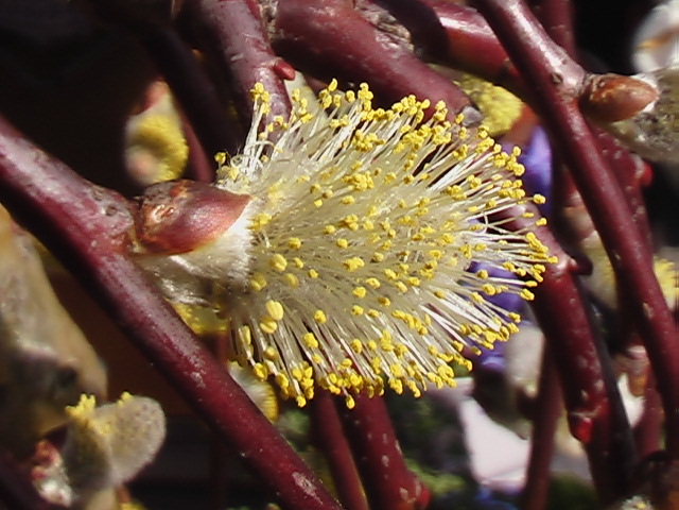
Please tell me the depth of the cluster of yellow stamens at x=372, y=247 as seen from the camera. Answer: approximately 9.3 cm
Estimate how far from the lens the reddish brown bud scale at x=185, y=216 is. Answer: approximately 8.4 cm
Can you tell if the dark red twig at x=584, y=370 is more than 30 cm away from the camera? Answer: nope
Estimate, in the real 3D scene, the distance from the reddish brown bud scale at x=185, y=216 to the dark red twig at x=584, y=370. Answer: approximately 3.9 cm
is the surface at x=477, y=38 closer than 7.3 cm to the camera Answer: nope
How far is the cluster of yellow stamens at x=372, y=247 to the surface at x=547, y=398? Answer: approximately 5.0 cm
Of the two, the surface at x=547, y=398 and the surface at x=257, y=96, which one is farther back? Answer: the surface at x=547, y=398
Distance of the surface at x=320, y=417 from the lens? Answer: approximately 12.8 cm
